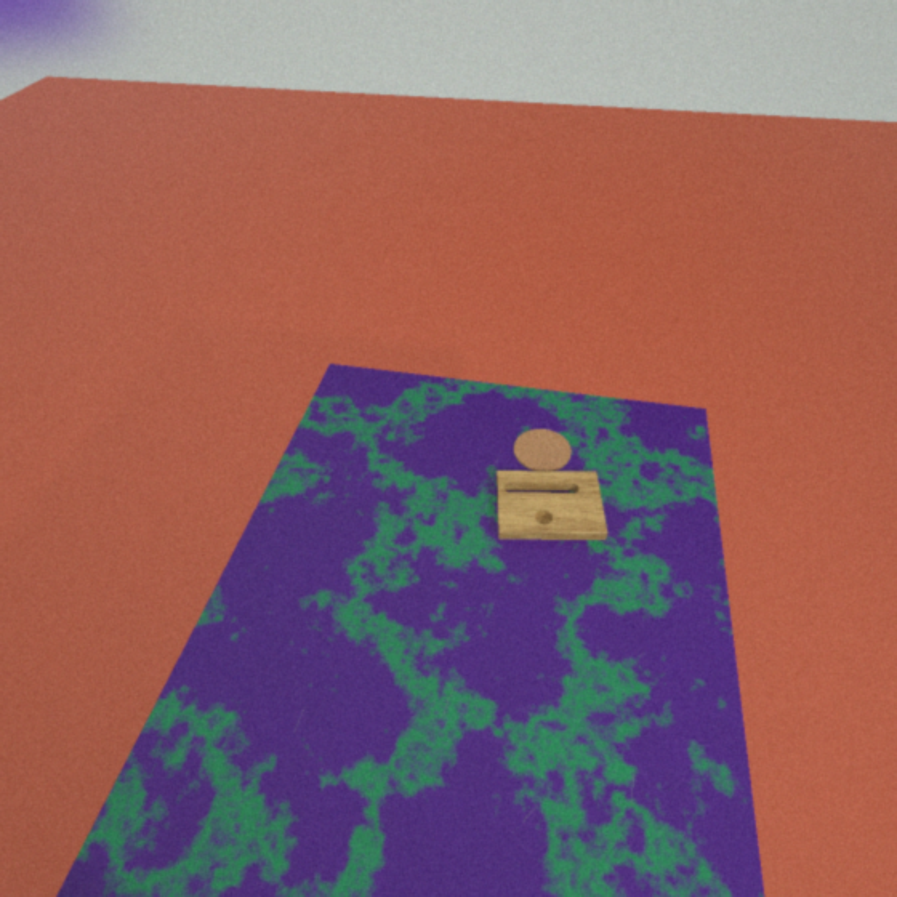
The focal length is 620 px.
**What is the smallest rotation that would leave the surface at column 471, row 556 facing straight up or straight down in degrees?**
0

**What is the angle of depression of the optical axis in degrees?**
47

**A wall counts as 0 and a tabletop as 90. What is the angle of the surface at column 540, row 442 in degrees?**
90

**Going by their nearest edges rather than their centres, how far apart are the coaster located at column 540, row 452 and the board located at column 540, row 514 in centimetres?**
1.2

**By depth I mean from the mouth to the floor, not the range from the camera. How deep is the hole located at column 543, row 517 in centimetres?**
1.3

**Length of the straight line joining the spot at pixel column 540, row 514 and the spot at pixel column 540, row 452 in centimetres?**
11.9

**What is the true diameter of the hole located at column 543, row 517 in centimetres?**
2.4

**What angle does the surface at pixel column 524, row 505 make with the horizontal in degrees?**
0

